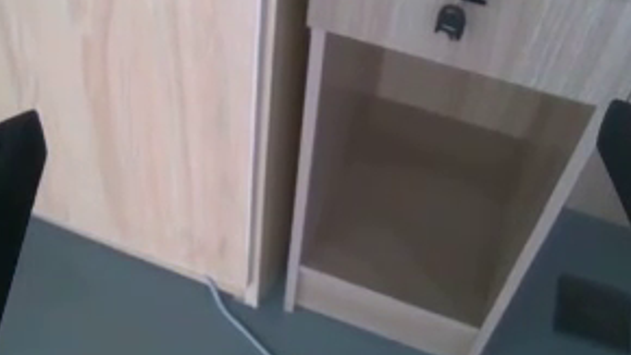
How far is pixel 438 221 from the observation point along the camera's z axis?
107.3 cm

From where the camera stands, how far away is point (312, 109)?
0.778m

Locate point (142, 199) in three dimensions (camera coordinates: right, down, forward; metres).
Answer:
(-0.230, 0.029, 0.939)

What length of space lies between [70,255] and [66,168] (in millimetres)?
200

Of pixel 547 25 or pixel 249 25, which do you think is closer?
pixel 547 25

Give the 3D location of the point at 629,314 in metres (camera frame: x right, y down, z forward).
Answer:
(0.473, 0.207, 1.148)

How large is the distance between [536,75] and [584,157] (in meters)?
0.117

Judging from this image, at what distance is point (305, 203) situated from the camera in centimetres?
89.5

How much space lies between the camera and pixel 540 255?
1189 millimetres

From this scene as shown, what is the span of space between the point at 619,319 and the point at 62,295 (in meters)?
0.839

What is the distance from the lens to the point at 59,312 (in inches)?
40.69

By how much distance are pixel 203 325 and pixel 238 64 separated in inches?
18.63

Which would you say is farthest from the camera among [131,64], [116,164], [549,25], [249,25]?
[116,164]

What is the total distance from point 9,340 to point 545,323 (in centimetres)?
78.5

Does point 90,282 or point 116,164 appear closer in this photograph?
point 116,164

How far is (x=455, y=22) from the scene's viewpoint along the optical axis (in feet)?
2.024

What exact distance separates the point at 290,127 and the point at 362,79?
170 millimetres

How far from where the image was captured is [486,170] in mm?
1133

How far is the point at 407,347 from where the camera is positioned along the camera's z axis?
1071 millimetres

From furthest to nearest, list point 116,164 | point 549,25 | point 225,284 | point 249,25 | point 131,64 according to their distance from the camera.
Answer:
point 225,284 > point 116,164 > point 131,64 > point 249,25 > point 549,25

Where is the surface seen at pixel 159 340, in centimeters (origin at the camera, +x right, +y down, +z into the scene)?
(-22.6, 23.5, 102.9)

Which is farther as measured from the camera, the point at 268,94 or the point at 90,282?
the point at 90,282

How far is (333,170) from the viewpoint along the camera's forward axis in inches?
39.64
